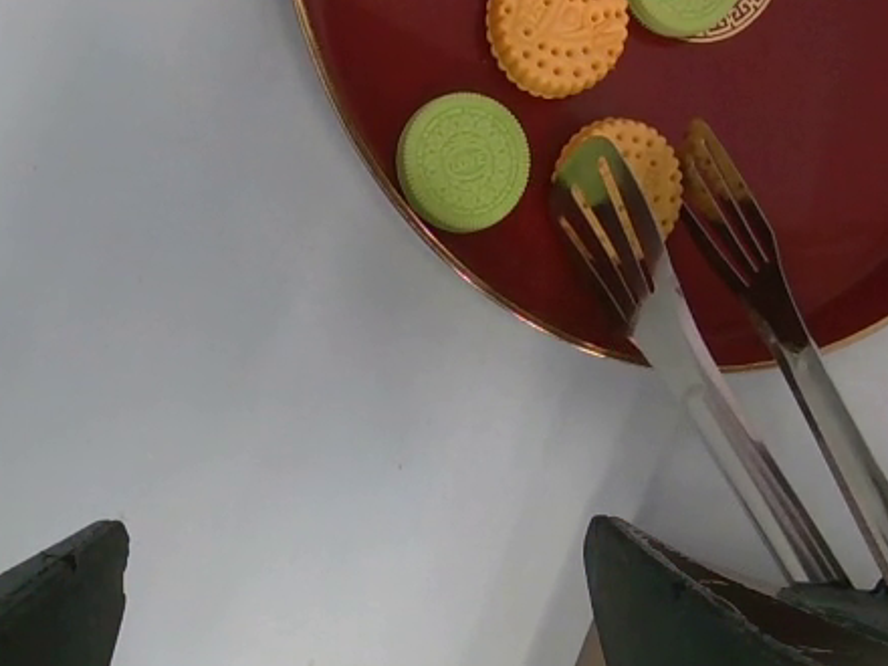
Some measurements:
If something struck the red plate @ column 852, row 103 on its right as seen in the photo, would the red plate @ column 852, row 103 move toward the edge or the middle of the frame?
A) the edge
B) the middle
B)
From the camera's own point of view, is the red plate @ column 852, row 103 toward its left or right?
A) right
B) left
A)
